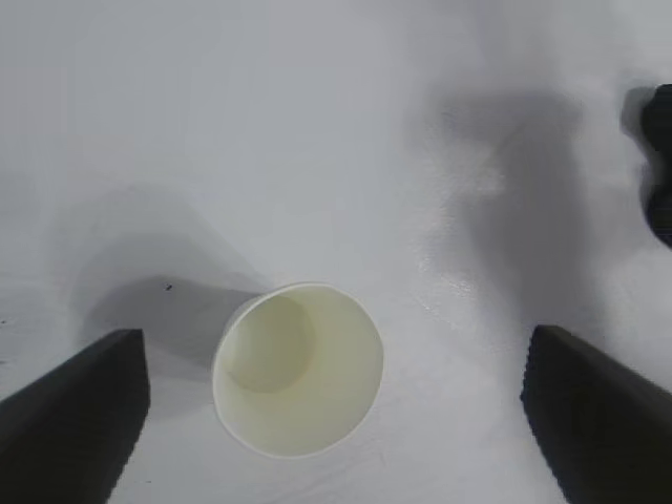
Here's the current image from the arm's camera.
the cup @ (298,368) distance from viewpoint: 297 millimetres.
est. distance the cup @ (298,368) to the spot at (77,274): 122 millimetres.
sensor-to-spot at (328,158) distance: 312 millimetres.
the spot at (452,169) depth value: 337 millimetres.
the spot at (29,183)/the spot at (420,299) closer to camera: The spot at (29,183).
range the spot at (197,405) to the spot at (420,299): 139 millimetres.
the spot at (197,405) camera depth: 281 millimetres.
